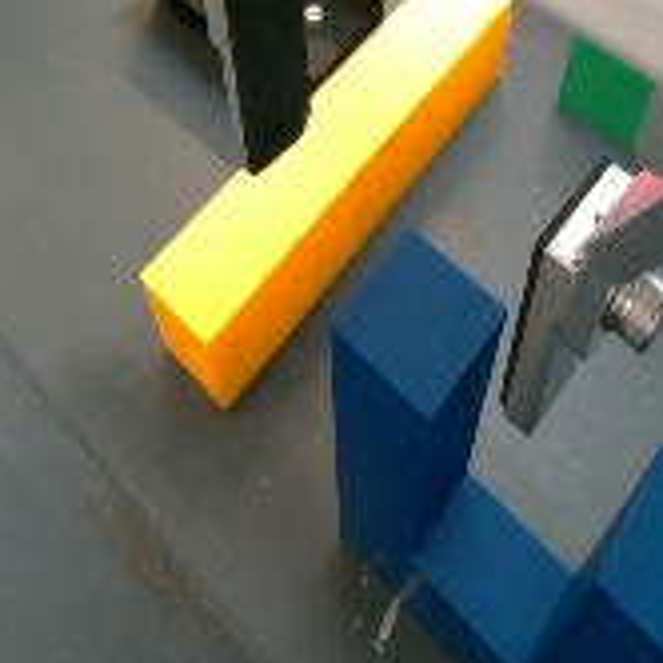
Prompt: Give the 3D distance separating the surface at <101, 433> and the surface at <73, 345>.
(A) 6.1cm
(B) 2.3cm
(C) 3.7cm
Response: C

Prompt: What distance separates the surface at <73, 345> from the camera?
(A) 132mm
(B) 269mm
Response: B

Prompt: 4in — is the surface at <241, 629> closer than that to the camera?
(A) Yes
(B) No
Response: B

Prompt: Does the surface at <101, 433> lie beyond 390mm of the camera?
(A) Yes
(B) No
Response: B

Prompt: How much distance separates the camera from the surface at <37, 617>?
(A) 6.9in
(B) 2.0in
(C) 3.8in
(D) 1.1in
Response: A

